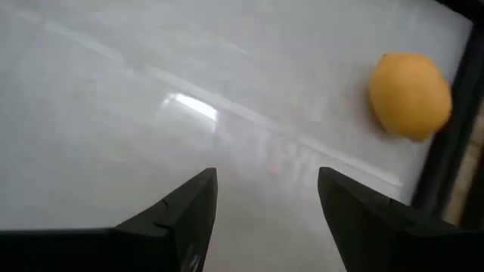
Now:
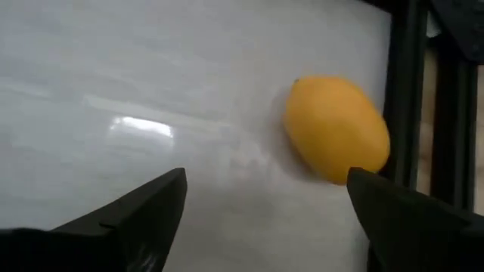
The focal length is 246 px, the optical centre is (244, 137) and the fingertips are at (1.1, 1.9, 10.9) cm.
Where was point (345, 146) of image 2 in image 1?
[417, 105]
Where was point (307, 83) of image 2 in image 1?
[394, 57]
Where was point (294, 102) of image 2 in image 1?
[381, 70]
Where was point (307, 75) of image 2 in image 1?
[393, 52]
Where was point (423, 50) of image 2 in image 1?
out of view
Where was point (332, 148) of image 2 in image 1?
[406, 107]
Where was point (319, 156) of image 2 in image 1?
[393, 112]
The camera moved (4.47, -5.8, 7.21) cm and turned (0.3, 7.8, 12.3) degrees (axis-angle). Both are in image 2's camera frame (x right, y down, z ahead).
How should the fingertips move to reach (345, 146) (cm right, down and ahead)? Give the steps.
In image 1: (417, 105)
Lens distortion: small
Corrected for the turn = (417, 105) rotated by (-0.3, -7.8, -12.3) degrees = (362, 79)
Disparity in y = 79 - 146 = -67 px
Pixels from centre = 79 - 137 = -58 px
Depth = (focal length * move down - pixels from centre * move ahead) / disparity = (246 * (-5.8) - (-58) * 7.21) / (-67) = (-1426.8 - (-418.18)) / (-67) = -1008.62 / (-67) = 15.1 cm
Right of the camera = (x - centre x) * depth / focal length = (345 - 244) * 15.1 / 246 = 6.2 cm
Down from the camera = (y - centre y) * depth / focal length = (146 - 137) * 15.1 / 246 = 0.6 cm
From the fingertips = (right, down, depth) - fingertips = (6.2, 0.6, 15.1) - (1.1, 1.9, 10.9) = (5.1, -1.3, 4.2) cm
Between the fingers? no
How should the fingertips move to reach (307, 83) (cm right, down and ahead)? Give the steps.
In image 1: (394, 57)
Lens distortion: small
Corrected for the turn = (394, 57) rotated by (-0.3, -7.8, -12.3) degrees = (333, 39)
Disparity in y = 39 - 83 = -44 px
Pixels from centre = 39 - 137 = -98 px
Depth = (focal length * move down - pixels from centre * move ahead) / disparity = (246 * (-5.8) - (-98) * 7.21) / (-44) = (-1426.8 - (-706.58)) / (-44) = -720.22 / (-44) = 16.4 cm
Right of the camera = (x - centre x) * depth / focal length = (307 - 244) * 16.4 / 246 = 4.2 cm
Down from the camera = (y - centre y) * depth / focal length = (83 - 137) * 16.4 / 246 = -3.6 cm
From the fingertips = (right, down, depth) - fingertips = (4.2, -3.6, 16.4) - (1.1, 1.9, 10.9) = (3.1, -5.5, 5.5) cm
Between the fingers? no
